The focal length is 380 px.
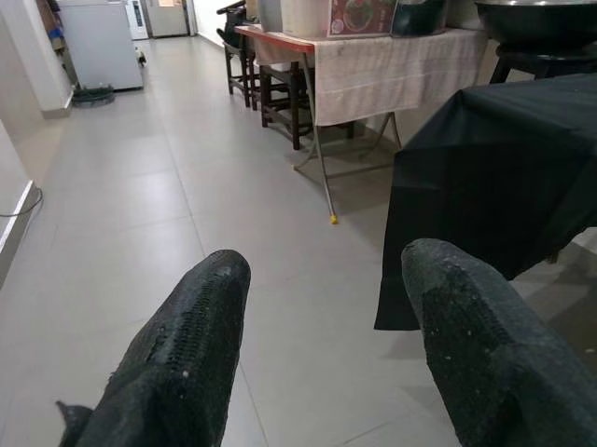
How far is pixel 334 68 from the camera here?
106.9 cm

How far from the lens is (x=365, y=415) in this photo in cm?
88.0

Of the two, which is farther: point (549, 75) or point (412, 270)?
point (549, 75)

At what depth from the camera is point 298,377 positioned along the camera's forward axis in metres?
0.958

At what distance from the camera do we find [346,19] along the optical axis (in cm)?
105.0

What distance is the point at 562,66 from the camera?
0.953 meters

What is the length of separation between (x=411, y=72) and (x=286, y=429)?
104.3cm

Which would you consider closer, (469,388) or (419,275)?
(469,388)

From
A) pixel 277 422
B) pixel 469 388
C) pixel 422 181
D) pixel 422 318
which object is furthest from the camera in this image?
pixel 277 422

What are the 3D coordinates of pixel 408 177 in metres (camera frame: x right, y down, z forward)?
(0.183, -0.079, 0.664)

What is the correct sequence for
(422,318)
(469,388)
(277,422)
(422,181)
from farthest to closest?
(277,422), (422,181), (422,318), (469,388)

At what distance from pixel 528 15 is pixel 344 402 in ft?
3.365

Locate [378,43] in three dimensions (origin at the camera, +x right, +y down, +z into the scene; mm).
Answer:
(214, -509, 1077)

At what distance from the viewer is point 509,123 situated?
518 millimetres

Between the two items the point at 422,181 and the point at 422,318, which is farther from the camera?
the point at 422,181

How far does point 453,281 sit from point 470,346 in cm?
1.4

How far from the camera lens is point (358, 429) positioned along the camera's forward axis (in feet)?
2.811

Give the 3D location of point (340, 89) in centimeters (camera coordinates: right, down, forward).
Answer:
(11.1, -38.6, 110.7)

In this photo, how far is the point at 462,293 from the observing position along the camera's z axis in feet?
0.236

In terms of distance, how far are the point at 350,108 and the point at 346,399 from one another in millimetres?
803

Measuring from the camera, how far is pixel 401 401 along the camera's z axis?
90.4cm

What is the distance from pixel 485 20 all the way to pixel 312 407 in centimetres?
111.2

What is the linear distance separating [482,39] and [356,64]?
446 mm
